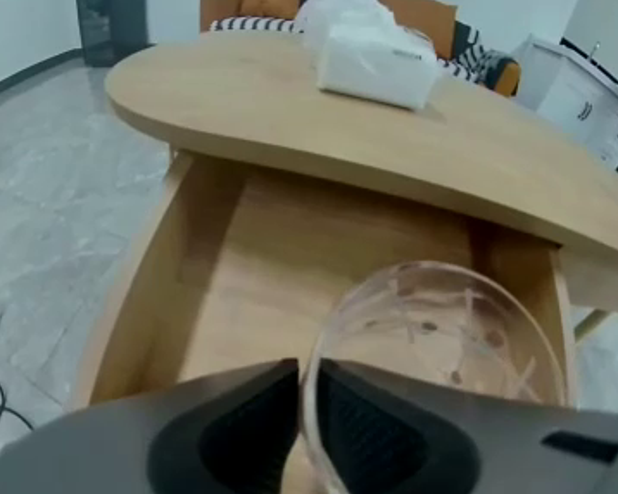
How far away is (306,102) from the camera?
184 millimetres

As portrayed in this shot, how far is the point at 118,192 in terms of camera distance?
691 millimetres

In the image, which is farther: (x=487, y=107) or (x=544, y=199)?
(x=487, y=107)

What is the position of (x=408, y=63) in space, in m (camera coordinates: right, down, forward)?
(0.084, -0.153, 0.183)

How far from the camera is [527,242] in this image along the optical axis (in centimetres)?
21.9

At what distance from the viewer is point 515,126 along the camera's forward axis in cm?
29.6

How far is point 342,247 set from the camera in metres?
0.24

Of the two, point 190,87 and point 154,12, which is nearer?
point 190,87

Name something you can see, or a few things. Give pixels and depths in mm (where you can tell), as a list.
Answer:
- open drawer [258,249]: 228 mm
- clear bowl [447,327]

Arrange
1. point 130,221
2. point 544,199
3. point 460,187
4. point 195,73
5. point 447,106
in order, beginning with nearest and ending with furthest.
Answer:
point 460,187 < point 544,199 < point 195,73 < point 447,106 < point 130,221

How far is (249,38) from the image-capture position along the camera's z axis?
341mm

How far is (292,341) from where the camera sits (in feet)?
0.65

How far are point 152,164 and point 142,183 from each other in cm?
10.6

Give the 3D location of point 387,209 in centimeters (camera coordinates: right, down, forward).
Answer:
(8.3, -3.9, 26.7)

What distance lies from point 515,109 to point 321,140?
520 mm

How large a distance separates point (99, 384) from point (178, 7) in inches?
98.29

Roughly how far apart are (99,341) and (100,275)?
1.796 ft

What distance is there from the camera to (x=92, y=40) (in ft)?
4.28
